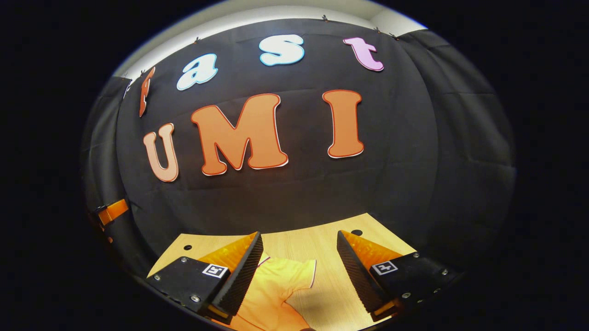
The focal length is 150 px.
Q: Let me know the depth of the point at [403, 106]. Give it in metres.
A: 0.514 m.
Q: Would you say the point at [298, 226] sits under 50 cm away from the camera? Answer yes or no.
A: No.
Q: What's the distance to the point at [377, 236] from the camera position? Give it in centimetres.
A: 46.7 cm.
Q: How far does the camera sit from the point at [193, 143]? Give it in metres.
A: 0.483 m.
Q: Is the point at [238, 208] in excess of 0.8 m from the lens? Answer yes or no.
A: No.
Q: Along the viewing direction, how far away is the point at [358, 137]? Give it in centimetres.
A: 53.7 cm.
